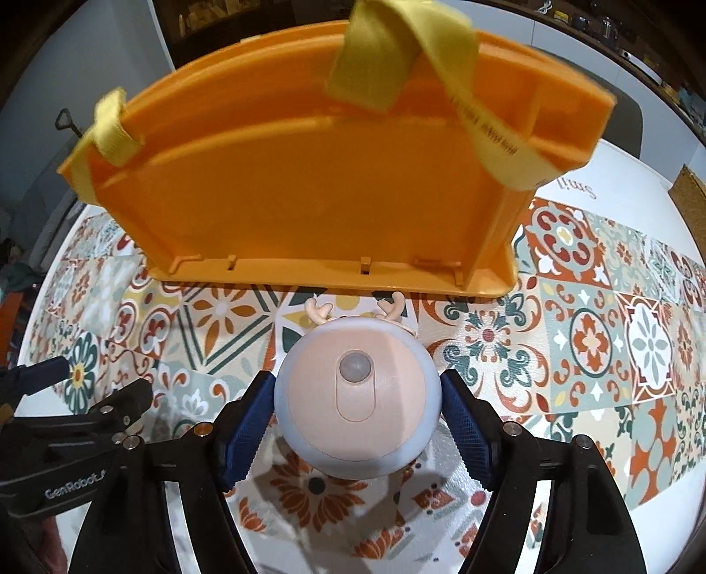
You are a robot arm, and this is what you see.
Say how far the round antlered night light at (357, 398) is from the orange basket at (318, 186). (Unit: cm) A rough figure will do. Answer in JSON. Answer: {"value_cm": 9}
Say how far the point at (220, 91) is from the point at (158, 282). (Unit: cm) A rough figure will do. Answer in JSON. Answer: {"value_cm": 20}
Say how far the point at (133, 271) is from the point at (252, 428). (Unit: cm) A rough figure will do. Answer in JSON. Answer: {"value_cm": 25}
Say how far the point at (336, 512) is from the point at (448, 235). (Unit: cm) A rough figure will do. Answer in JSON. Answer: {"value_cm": 16}
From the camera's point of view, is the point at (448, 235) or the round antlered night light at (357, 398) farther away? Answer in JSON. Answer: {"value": "point at (448, 235)"}
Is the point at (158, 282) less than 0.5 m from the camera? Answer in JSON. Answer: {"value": true}
